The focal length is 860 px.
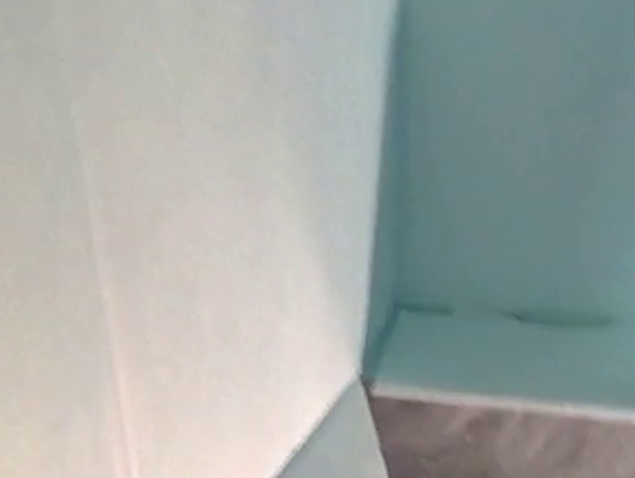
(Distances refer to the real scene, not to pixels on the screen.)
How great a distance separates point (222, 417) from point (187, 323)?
1.01 inches

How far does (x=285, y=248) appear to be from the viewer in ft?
0.588

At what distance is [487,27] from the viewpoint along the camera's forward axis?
0.769 feet

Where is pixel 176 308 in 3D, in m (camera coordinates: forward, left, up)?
(0.143, 0.024, -0.012)

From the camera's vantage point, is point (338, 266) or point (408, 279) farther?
point (408, 279)

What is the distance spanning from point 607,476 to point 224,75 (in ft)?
0.658

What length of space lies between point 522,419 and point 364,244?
0.094m

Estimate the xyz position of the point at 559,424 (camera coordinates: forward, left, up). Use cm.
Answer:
(27.7, -7.6, -5.9)

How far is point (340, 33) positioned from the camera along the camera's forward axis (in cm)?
19.3

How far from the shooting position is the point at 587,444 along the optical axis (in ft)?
0.911

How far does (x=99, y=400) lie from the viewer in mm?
127

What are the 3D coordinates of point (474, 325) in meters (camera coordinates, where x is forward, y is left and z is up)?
(0.266, -0.047, -0.026)

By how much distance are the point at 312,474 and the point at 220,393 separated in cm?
4.9

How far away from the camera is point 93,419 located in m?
0.126

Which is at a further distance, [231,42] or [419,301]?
[419,301]

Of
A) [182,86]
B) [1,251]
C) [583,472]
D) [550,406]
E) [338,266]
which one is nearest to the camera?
[1,251]

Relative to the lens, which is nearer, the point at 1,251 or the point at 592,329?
the point at 1,251

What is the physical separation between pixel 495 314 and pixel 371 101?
0.280 ft

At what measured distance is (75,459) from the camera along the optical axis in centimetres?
12.3

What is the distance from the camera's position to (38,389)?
0.114 m

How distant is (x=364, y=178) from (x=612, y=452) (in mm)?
128

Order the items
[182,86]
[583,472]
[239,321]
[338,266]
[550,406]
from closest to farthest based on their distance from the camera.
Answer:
[182,86], [239,321], [338,266], [550,406], [583,472]

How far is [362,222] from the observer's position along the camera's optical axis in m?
0.223
